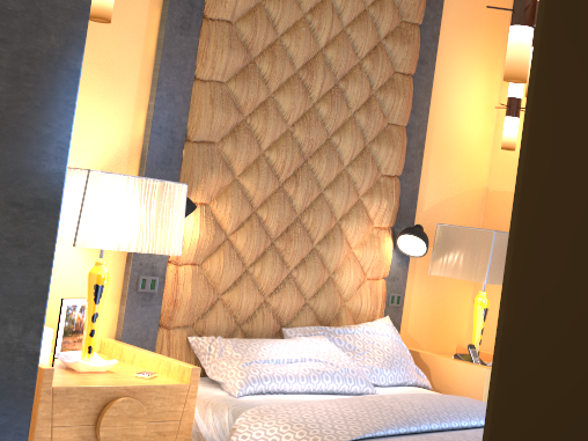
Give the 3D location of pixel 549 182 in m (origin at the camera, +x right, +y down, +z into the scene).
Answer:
(0.13, -0.02, 0.51)

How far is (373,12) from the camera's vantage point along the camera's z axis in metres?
5.55

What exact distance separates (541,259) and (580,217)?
30mm

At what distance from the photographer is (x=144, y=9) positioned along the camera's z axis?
4678 millimetres

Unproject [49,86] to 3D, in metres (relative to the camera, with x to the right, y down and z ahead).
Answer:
(-0.72, -0.39, 3.04)

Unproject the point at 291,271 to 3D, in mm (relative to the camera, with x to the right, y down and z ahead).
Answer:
(-14, 264, 5352)

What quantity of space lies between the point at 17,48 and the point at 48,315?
5.95 ft

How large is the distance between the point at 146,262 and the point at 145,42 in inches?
39.6

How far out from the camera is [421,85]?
591 cm

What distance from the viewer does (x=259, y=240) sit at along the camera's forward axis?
16.9ft

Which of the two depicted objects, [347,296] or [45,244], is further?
[347,296]

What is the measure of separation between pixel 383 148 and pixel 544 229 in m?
5.20

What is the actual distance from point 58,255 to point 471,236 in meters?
2.32

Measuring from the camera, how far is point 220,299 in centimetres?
505

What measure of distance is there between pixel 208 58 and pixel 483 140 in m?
2.27

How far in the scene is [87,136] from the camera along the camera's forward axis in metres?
4.55

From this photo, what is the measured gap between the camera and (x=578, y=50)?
51 cm

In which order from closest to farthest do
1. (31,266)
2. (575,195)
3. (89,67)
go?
(575,195) < (31,266) < (89,67)

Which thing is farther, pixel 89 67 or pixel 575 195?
pixel 89 67

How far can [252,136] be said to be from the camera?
5.07 metres

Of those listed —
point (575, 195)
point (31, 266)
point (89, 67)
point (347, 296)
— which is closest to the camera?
point (575, 195)

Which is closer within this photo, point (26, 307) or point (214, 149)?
point (26, 307)

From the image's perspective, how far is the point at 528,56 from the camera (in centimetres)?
365
